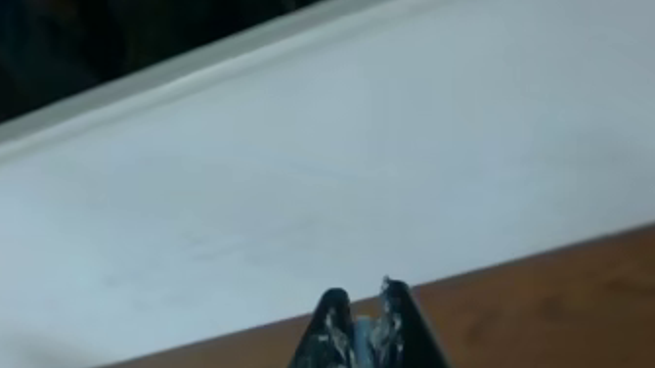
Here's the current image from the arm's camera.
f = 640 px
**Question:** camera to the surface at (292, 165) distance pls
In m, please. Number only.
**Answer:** 0.72

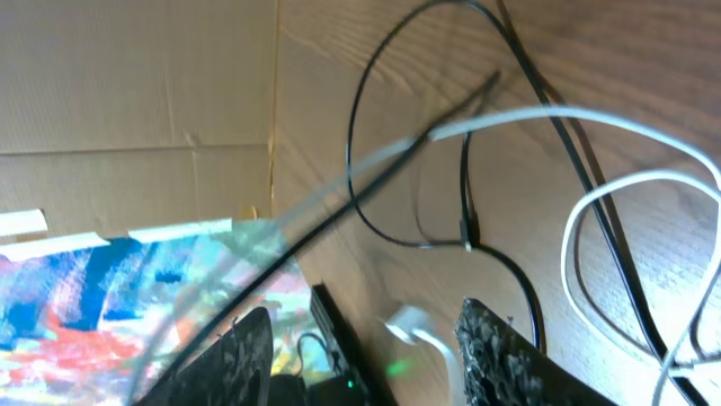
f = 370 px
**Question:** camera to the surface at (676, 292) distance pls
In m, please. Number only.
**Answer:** 0.19

